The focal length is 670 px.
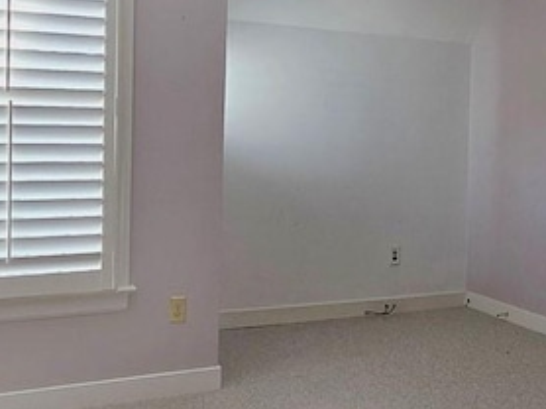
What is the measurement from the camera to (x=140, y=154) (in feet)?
9.71

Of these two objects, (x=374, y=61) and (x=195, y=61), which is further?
(x=374, y=61)

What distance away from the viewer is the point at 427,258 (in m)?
4.75

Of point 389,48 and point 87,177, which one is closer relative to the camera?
point 87,177

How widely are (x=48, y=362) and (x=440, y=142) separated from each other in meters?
3.01

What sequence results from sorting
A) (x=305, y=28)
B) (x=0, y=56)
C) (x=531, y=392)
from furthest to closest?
(x=305, y=28) > (x=531, y=392) > (x=0, y=56)

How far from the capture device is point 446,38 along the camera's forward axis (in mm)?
4632

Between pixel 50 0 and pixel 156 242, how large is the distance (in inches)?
44.0

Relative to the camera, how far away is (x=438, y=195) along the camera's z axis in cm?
477

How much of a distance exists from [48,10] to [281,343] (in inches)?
87.4

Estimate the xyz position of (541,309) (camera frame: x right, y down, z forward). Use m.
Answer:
(1.69, 0.65, 4.22)

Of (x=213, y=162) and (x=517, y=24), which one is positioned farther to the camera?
(x=517, y=24)

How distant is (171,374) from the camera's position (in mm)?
3145

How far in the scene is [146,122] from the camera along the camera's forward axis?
295 centimetres

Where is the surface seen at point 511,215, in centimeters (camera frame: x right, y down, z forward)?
(160, 7, 443)

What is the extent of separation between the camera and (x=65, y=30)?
2.75m

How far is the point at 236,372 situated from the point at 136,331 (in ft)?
2.06

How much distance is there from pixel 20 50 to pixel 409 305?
3.10m

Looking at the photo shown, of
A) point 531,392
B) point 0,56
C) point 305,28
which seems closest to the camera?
point 0,56

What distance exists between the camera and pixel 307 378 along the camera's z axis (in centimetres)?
337

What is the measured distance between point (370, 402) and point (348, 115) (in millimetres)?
1993

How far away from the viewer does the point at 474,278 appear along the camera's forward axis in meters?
4.79

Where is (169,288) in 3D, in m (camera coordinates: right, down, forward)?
(-0.46, 0.37, 3.10)
